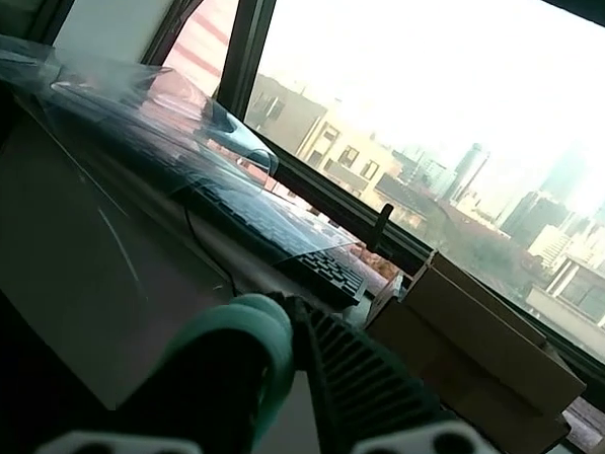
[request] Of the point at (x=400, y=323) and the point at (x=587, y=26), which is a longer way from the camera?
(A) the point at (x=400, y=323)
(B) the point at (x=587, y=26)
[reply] B
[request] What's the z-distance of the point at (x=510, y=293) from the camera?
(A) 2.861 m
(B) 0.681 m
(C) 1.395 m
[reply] B
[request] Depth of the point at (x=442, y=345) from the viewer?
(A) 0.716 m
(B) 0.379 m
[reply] B
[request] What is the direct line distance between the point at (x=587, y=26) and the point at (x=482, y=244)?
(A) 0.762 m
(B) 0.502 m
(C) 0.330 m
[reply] C
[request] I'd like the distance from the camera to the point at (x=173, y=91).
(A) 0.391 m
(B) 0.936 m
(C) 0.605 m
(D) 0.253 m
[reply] C
